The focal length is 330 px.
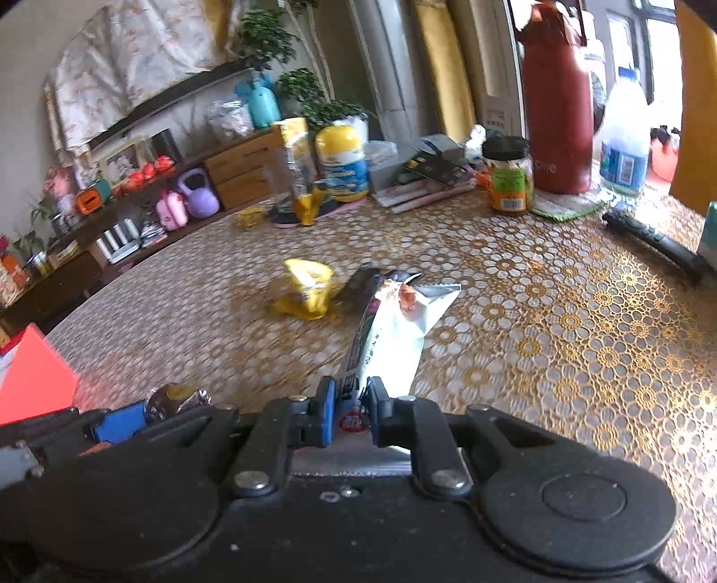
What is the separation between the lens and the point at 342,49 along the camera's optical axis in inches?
51.32

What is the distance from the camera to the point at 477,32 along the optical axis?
967 mm

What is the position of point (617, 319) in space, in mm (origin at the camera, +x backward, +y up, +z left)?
(-212, -11, -219)

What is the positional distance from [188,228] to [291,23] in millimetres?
1163

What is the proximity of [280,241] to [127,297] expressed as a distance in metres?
0.281

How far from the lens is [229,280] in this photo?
0.401 m

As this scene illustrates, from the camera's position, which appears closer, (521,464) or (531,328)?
(521,464)

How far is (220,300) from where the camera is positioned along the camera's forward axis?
37.1 centimetres

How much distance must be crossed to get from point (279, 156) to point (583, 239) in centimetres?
38.6

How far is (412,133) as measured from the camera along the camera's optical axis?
1437 mm

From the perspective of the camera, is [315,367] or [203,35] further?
[203,35]

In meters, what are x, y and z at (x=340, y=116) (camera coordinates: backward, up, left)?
(-1.393, 0.887, 0.053)

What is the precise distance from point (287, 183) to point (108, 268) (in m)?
1.715

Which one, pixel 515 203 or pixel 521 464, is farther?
pixel 515 203

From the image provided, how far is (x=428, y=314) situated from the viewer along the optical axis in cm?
17.8

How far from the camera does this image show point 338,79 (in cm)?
140.6

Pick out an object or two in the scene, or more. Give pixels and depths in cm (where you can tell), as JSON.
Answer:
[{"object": "plastic bottle", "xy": [625, 144]}, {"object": "white snack packet", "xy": [395, 332], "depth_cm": 16.7}, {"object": "yellow bag", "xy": [307, 292], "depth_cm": 29.8}, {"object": "black packet", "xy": [359, 280]}]

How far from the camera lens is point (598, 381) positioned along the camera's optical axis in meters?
0.183
